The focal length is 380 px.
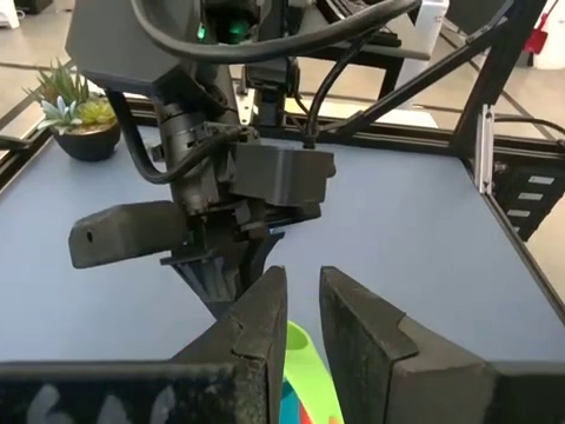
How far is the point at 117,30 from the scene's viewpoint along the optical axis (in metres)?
0.172

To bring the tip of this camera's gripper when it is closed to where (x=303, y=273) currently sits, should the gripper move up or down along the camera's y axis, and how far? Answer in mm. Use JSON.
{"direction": "down", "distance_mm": 54}

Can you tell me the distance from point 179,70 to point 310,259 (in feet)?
1.083

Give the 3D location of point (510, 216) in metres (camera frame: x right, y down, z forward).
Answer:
(0.462, 0.009, 0.786)

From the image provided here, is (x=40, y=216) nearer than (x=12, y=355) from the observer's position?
No

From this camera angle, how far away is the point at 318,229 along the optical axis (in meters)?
0.519

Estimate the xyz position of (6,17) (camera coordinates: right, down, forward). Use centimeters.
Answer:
(-245.3, -173.0, 328.1)

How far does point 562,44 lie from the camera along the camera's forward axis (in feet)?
11.529

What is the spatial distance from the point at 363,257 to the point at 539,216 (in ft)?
1.688

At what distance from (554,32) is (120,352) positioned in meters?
4.388

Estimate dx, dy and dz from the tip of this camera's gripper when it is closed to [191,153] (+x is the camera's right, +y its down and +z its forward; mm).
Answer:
(-61, -55, 118)

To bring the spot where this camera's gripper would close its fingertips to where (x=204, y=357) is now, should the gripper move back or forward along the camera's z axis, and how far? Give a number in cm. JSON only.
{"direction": "back", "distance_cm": 5.1}

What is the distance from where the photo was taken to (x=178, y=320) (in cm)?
38.8

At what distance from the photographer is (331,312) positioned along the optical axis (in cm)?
9.0

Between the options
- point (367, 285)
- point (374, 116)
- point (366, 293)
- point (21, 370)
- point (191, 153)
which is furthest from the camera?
point (374, 116)

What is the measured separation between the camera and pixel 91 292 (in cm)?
40.1

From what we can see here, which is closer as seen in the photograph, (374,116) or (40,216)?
(40,216)

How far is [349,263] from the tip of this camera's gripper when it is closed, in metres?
0.379

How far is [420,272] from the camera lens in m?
0.479

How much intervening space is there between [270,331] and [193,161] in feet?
0.571

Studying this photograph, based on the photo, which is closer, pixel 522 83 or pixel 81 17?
pixel 81 17

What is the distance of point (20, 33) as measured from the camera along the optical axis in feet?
10.910

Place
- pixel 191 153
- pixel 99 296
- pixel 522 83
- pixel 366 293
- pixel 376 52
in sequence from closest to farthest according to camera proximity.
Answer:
pixel 366 293 < pixel 191 153 < pixel 99 296 < pixel 376 52 < pixel 522 83

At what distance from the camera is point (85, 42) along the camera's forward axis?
0.173 m

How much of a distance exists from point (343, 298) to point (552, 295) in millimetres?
507

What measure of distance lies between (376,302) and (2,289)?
0.448 metres

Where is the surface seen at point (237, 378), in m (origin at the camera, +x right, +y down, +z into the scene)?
(-0.004, 0.016, 0.035)
